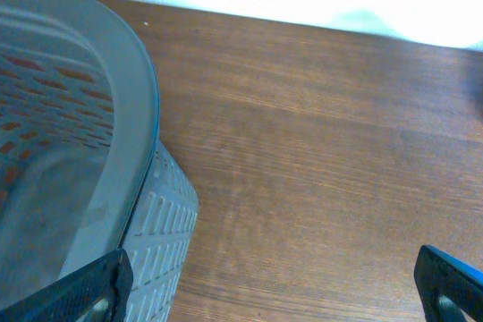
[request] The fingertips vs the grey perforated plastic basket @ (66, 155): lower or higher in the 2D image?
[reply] lower
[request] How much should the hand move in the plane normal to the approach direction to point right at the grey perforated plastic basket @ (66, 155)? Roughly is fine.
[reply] left by 28 centimetres and down by 9 centimetres
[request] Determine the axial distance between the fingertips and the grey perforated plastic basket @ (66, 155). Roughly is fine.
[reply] 28 centimetres
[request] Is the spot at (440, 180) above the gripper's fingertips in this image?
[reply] yes
